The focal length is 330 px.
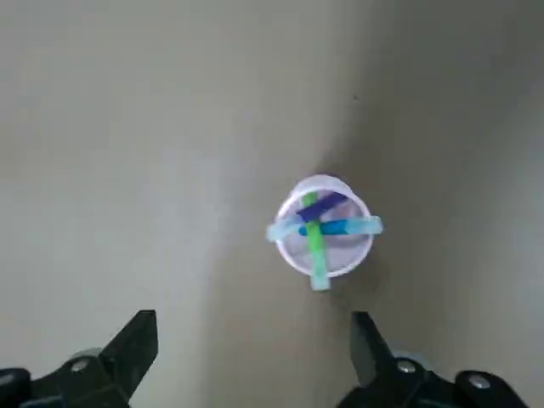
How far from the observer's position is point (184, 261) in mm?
432

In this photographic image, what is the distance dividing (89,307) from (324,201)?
377mm

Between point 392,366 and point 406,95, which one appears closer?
point 392,366

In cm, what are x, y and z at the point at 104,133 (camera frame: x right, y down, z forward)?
(-21.0, -9.3, 40.7)

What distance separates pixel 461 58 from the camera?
0.337 meters

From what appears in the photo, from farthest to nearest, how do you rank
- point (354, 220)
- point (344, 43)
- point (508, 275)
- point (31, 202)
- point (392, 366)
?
point (31, 202) → point (508, 275) → point (344, 43) → point (354, 220) → point (392, 366)

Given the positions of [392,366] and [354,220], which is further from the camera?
[354,220]

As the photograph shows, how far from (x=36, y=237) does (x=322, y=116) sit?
1.371 ft

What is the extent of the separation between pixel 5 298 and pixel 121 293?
0.621 feet

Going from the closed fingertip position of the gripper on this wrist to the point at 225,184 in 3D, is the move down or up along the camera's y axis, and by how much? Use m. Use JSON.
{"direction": "up", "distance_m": 0.080}

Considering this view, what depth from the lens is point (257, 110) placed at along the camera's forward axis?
0.376 meters

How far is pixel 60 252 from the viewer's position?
0.454m

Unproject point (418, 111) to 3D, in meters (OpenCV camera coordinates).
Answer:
(0.157, -0.105, 0.354)

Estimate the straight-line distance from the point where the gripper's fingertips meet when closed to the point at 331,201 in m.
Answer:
0.182

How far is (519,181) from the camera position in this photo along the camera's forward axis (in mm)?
357

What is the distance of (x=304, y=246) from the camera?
326mm

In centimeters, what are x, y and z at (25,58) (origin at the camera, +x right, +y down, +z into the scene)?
(-30.2, -18.3, 39.8)

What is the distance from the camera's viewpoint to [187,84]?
0.380 metres

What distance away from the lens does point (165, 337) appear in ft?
1.519

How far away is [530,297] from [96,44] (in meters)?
0.589

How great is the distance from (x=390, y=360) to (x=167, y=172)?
1.184ft

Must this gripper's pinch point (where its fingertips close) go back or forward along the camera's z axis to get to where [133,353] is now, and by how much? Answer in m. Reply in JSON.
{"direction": "back", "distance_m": 0.039}

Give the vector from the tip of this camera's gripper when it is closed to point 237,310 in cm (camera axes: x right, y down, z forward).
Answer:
(-3.9, 8.5, 28.2)

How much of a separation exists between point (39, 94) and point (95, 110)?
7.6 cm

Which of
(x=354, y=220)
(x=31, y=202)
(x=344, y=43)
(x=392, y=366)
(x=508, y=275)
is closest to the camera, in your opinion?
(x=392, y=366)

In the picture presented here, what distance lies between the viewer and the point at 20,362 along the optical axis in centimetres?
50.8

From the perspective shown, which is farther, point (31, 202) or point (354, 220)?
point (31, 202)
